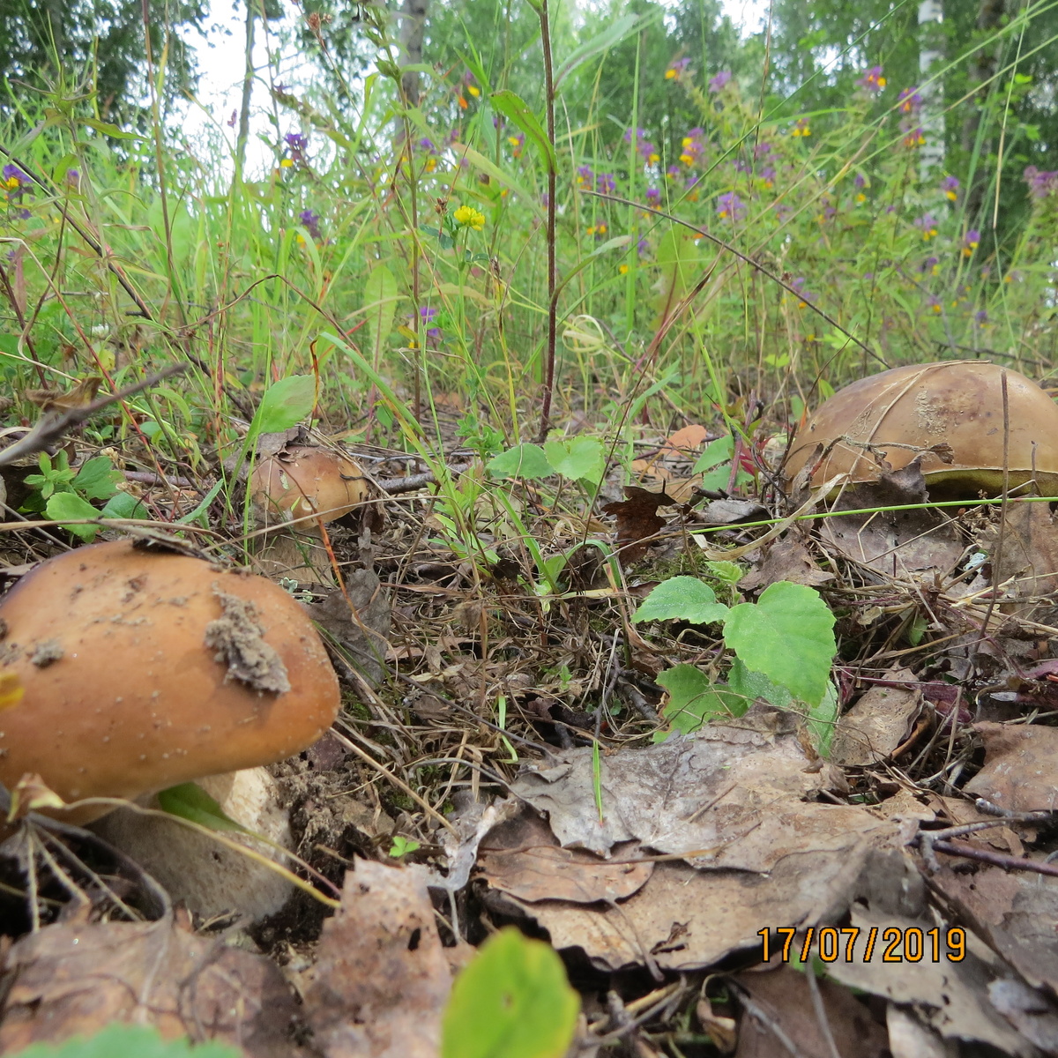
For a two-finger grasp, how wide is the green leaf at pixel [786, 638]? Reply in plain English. My estimate is 2.9 centimetres.
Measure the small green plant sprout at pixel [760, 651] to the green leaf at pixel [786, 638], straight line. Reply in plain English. roughly 0.7 centimetres
